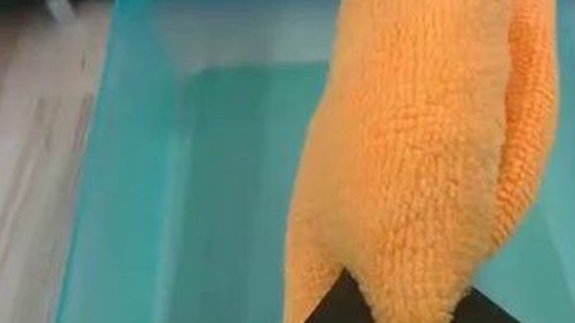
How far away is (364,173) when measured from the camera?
9.0 cm

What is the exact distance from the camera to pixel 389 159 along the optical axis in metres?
0.088

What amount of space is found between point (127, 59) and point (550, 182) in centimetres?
20.5

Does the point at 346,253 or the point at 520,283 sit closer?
the point at 346,253

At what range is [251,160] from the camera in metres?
0.271

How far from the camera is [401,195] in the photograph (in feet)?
0.280

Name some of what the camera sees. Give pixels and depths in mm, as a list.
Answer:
- rolled orange towel [422,173]: 86 mm

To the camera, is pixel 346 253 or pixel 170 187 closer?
pixel 346 253

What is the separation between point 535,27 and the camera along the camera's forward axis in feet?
0.371

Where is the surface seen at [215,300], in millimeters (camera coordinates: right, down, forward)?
(-30, 59, 229)

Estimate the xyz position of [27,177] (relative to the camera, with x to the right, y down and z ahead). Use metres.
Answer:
(-0.127, 0.008, 0.276)

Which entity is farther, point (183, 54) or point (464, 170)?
point (183, 54)

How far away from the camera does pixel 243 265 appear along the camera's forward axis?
23.8 cm

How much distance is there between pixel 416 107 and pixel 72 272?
20.0 centimetres

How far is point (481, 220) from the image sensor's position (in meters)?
0.085

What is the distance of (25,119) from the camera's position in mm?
299

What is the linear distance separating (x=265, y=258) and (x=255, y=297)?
18 mm

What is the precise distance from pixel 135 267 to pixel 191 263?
0.082ft
